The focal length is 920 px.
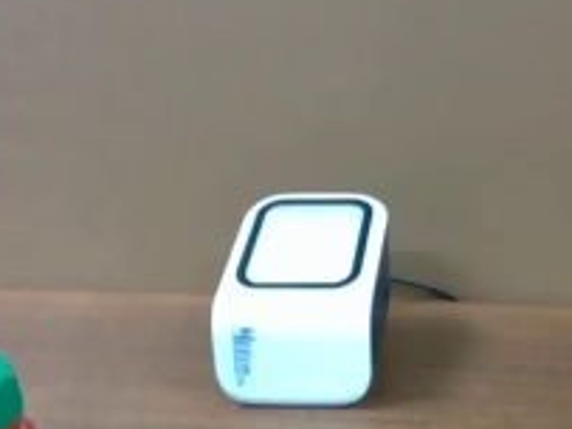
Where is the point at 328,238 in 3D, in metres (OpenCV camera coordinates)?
(0.027, 0.014, 0.552)

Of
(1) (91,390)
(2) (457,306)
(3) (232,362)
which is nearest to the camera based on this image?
(3) (232,362)

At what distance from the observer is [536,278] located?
2.004ft

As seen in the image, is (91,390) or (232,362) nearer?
(232,362)

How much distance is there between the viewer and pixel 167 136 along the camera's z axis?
66.6 cm

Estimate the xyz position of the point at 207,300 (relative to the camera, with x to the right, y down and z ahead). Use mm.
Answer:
(-53, 63, 685)

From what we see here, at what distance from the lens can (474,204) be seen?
60.9 cm

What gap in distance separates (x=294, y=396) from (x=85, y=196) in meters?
0.26

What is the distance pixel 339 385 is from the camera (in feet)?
1.67

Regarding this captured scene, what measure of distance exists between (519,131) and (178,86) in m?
0.23

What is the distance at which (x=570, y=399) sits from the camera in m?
0.49

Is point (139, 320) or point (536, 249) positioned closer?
point (536, 249)

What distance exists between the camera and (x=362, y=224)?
22.12 inches

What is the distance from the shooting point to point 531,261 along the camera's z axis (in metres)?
0.61

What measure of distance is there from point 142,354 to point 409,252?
18.8 centimetres

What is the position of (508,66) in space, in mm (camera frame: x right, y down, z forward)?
(140, -94, 573)

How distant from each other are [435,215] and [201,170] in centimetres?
16.5

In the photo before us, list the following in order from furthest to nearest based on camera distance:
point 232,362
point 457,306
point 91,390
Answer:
point 457,306 → point 91,390 → point 232,362

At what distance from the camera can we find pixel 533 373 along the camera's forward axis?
1.707 feet

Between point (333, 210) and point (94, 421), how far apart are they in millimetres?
184

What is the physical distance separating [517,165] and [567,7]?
0.340ft

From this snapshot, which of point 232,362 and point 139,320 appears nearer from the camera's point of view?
point 232,362

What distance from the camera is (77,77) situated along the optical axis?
0.67m
